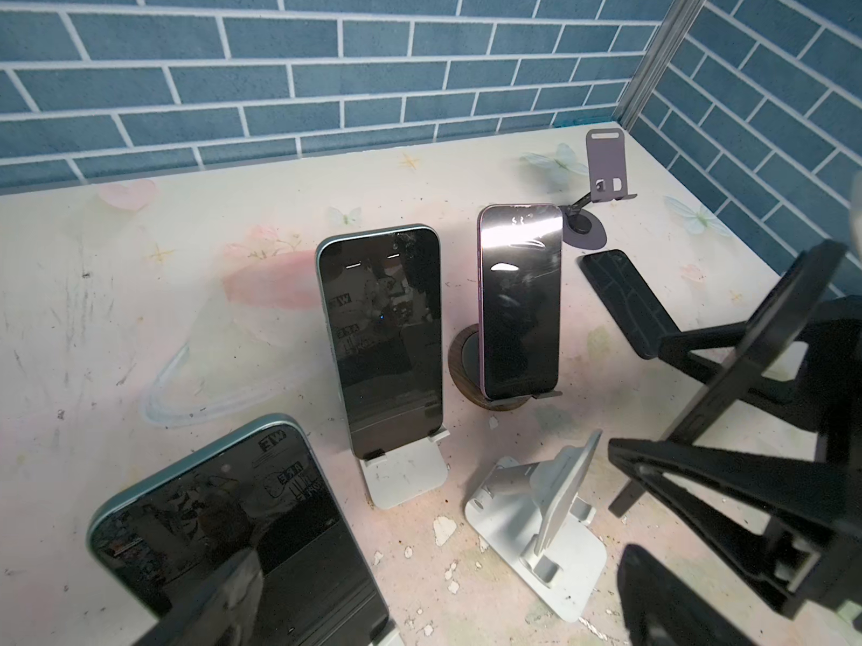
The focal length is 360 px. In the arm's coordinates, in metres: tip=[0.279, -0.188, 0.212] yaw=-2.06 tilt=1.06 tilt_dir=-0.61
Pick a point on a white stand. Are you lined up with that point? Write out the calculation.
White stand: at (405, 472)
Spot straight below the gripper: (382, 581)
Gap right in the picture ~ 0.012 m
Gap up in the picture ~ 0.070 m
Picture right, in the arm's axes = (cos(yaw), sin(yaw)) = (cos(-2.06), sin(-2.06)) = (-0.470, -0.883)
Picture up, in the arm's axes = (-sin(yaw), cos(yaw)) = (0.883, -0.470)
Move = gap right * picture right + gap up * picture up = 0.012 * (-0.470, -0.883) + 0.070 * (0.883, -0.470) = (0.056, -0.043) m
Goal = tip + move = (0.279, -0.188) + (0.056, -0.043) = (0.335, -0.231) m
Length of the move = sqrt(0.056**2 + (-0.043)**2) = 0.071 m
Lined up (within 0.02 m)? 0.071 >= 0.02, so no
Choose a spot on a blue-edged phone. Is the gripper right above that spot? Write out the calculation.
Blue-edged phone: at (247, 494)
Spot straight below the gripper: (382, 581)
Gap right in the picture ~ -0.063 m
Gap up in the picture ~ 0.021 m
Picture right, in the arm's axes = (cos(yaw), sin(yaw)) = (cos(-2.06), sin(-2.06)) = (-0.470, -0.883)
Picture up, in the arm's axes = (-sin(yaw), cos(yaw)) = (0.883, -0.470)
Move = gap right * picture right + gap up * picture up = -0.063 * (-0.470, -0.883) + 0.021 * (0.883, -0.470) = (0.048, 0.046) m
Goal = tip + move = (0.279, -0.188) + (0.048, 0.046) = (0.327, -0.142) m
Length of the move = sqrt(0.048**2 + 0.046**2) = 0.066 m
Lined up (within 0.02 m)? 0.066 >= 0.02, so no
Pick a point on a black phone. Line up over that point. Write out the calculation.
Black phone: at (520, 230)
Spot straight below the gripper: (382, 581)
Gap right in the picture ~ 0.078 m
Gap up in the picture ~ 0.211 m
Picture right, in the arm's axes = (cos(yaw), sin(yaw)) = (cos(-2.06), sin(-2.06)) = (-0.470, -0.883)
Picture up, in the arm's axes = (-sin(yaw), cos(yaw)) = (0.883, -0.470)
Move = gap right * picture right + gap up * picture up = 0.078 * (-0.470, -0.883) + 0.211 * (0.883, -0.470) = (0.150, -0.168) m
Goal = tip + move = (0.279, -0.188) + (0.150, -0.168) = (0.429, -0.356) m
Length of the move = sqrt(0.150**2 + (-0.168)**2) = 0.225 m
Lined up already (within 0.02 m)? 0.225 >= 0.02, so no
